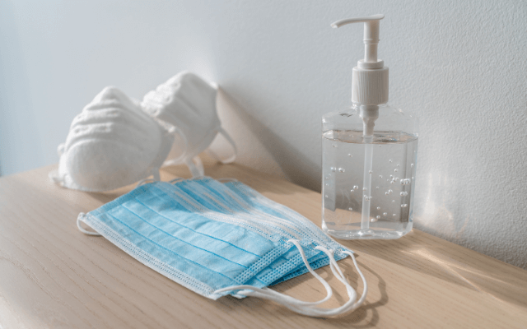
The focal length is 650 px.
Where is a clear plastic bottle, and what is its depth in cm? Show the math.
Pixel: (368, 155)
Endpoints: (368, 237), (370, 16)
Span in the image = √((370 - 368)² + (237 - 16)²) = 221 px
True span ≈ 16.9 cm
Depth = focal length × true span / span in the image = 650 × 16.9 / 221 = 49.7 cm
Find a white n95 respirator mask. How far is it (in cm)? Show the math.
Pixel: (112, 145)
Endpoints: (49, 175), (156, 122)
Span in the image = √((156 - 49)² + (175 - 122)²) = 119 px
True span ≈ 11.1 cm
Depth = focal length × true span / span in the image = 650 × 11.1 / 119 = 60.6 cm
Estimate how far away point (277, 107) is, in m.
0.635
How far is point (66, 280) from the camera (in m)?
0.457
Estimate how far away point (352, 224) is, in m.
0.511
